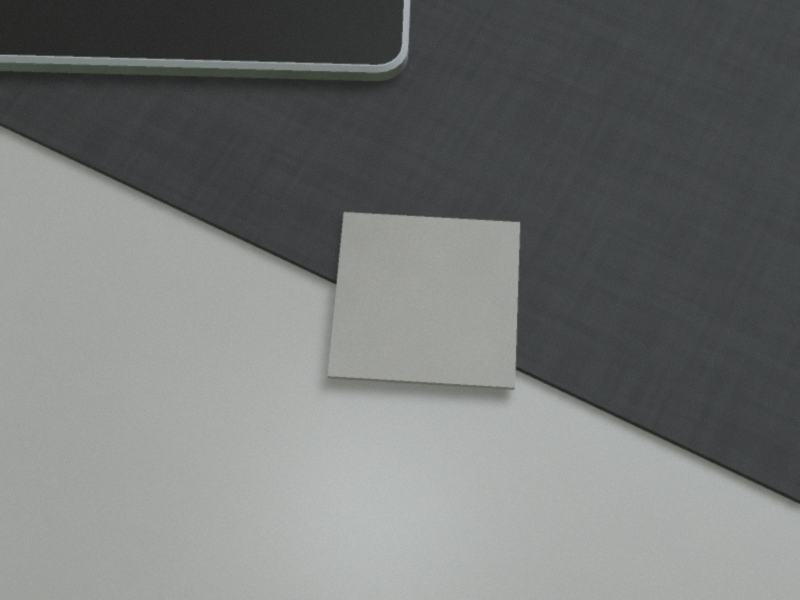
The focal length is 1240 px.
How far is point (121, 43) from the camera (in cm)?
42.1
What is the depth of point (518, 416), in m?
0.38
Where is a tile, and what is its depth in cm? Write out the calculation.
Location: (426, 301)
Edges: (336, 295), (516, 306)
Apparent span = √((516 − 336)² + (306 − 295)²) = 180 px
True span ≈ 5.6 cm
Distance = focal length × true span / apparent span = 1240 × 5.6 / 180 = 38.6 cm
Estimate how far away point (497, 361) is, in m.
0.38
